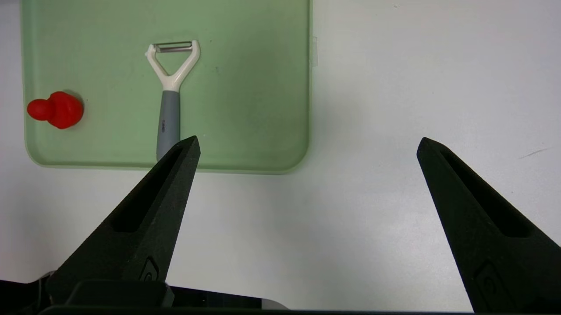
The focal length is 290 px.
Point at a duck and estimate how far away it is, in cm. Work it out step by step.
Pixel: (56, 110)
Edge pixels: (50, 123), (62, 91)
Span in the image = sqrt((62 - 50)^2 + (123 - 91)^2) = 34 px
Physical span ≈ 4.2 cm
Distance = focal length * physical span / span in the image = 290 * 4.2 / 34 = 35.8 cm
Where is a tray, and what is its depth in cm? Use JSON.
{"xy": [254, 88], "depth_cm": 30.7}
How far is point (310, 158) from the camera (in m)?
0.297
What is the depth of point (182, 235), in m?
0.337
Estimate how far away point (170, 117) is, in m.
0.314
